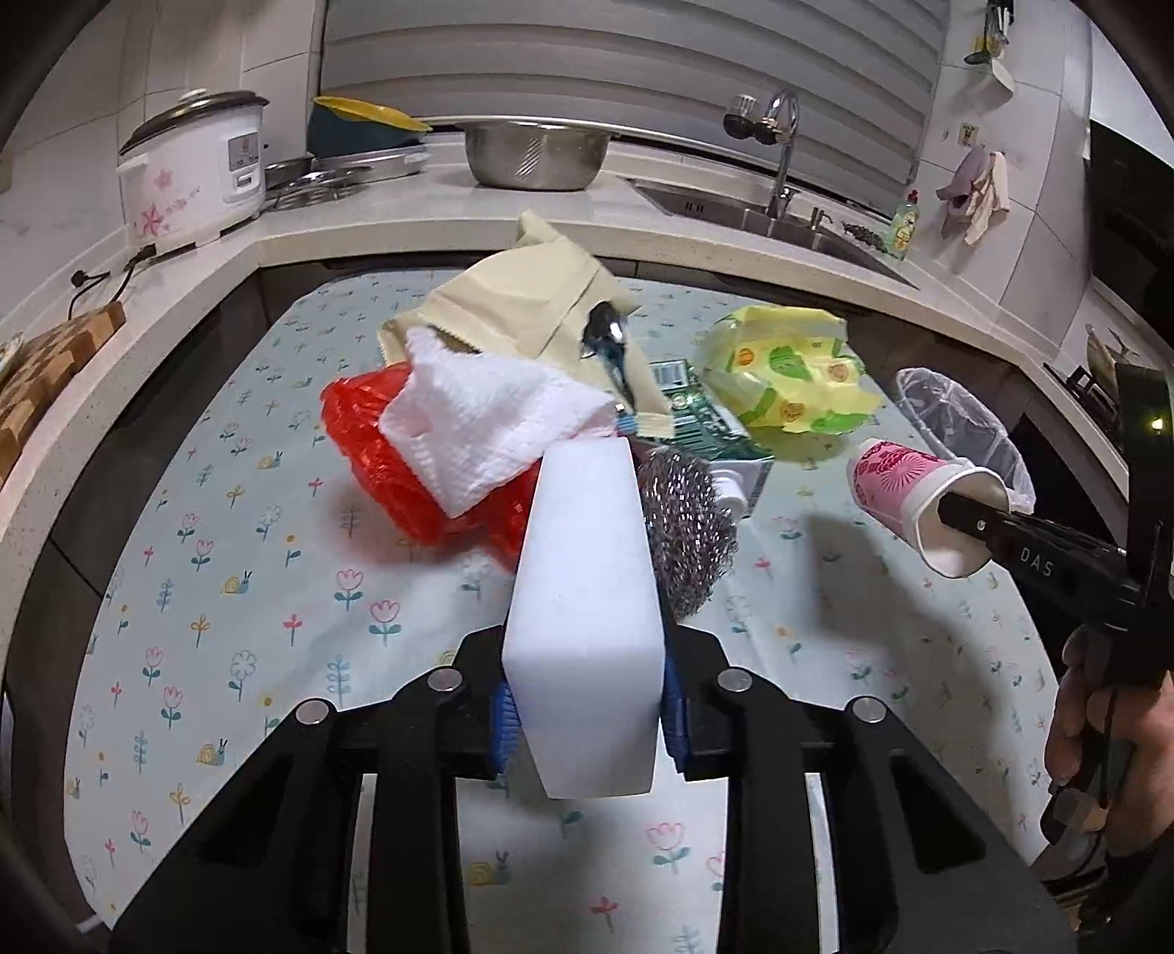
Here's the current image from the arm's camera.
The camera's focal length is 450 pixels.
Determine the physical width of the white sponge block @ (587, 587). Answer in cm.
About 3.1 centimetres.

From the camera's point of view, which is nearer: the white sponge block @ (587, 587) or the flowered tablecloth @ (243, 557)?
The white sponge block.

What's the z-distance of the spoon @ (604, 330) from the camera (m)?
About 0.238 metres.

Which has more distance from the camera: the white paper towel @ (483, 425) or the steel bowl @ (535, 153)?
The steel bowl.

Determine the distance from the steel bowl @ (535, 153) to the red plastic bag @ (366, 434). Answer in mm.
About 592 millimetres.

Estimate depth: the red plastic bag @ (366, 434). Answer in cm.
About 17.0 centimetres.

